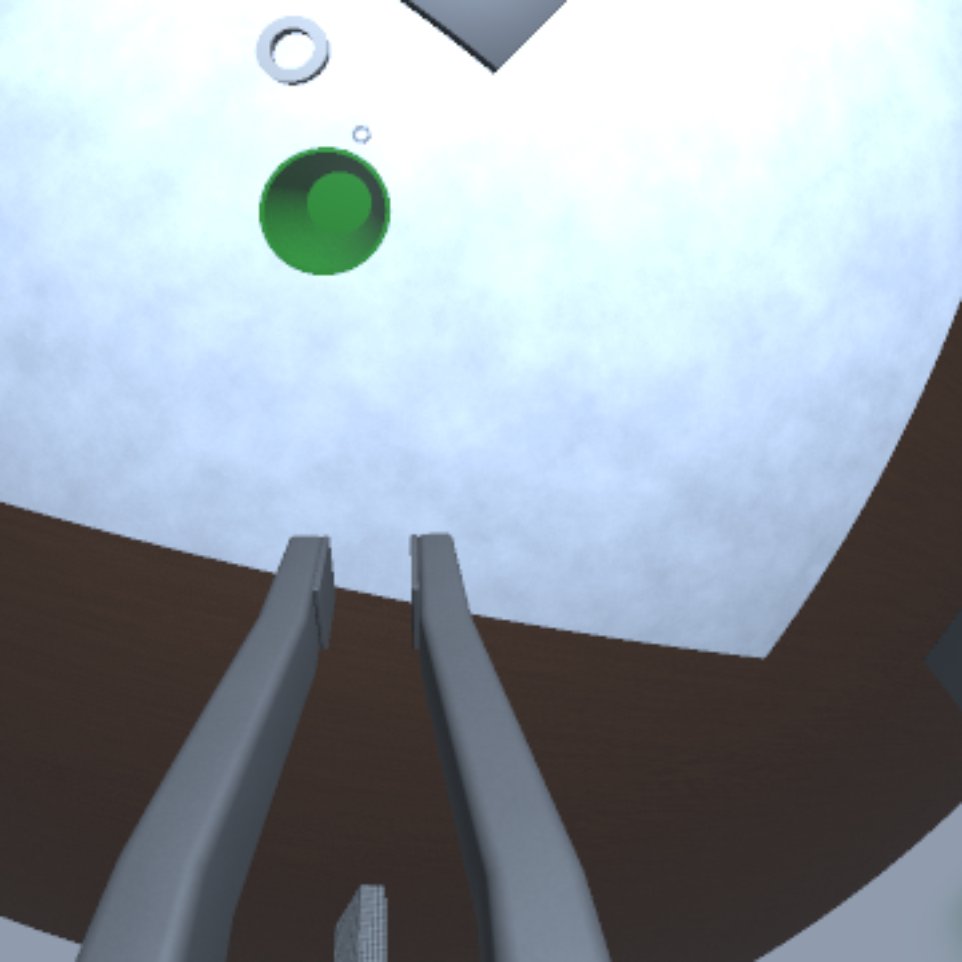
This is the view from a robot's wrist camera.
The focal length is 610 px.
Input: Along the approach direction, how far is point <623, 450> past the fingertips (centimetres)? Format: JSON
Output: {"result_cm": 36.9}
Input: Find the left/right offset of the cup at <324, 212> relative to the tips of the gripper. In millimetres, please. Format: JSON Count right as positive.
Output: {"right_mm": -53}
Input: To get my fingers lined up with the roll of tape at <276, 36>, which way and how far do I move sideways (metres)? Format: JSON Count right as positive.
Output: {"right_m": -0.085}
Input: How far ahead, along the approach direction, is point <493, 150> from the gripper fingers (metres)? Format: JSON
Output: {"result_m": 0.363}
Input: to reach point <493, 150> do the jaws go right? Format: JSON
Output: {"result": true}
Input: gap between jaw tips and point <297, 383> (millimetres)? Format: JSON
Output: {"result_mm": 379}
